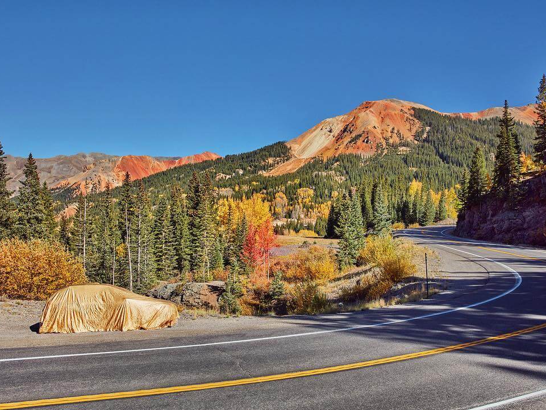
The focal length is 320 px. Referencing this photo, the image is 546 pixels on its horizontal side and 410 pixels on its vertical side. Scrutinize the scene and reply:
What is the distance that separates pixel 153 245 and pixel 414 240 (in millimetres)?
41869

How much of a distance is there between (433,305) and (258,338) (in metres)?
7.96

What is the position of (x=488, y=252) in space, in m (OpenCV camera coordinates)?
(21.46, 4.75, 30.73)

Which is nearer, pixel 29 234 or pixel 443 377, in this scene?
pixel 443 377

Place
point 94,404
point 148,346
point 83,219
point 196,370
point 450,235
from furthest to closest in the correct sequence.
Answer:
point 450,235 > point 83,219 > point 148,346 > point 196,370 > point 94,404

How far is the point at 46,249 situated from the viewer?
22.7 m

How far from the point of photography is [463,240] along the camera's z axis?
153 ft

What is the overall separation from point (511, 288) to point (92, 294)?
18.6 m

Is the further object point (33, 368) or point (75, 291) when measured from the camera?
point (75, 291)

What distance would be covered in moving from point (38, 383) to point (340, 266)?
3765cm

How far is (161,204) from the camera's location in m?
58.1

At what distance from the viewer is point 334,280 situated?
3392 cm

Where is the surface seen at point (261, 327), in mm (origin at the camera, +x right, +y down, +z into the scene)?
(-378, 4186, 10880)

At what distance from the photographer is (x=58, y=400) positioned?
5.30 m

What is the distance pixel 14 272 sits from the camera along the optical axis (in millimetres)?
19304

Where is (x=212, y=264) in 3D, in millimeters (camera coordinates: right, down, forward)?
(-10855, 10738, 57414)

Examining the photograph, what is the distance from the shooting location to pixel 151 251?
51.7 m

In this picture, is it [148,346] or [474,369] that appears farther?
[148,346]

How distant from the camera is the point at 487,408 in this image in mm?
4570

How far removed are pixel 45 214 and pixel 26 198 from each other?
2.70 m

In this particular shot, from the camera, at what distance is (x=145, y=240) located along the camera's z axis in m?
50.0

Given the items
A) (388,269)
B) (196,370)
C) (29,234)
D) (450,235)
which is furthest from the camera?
(450,235)

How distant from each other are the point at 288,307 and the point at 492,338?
57.9ft
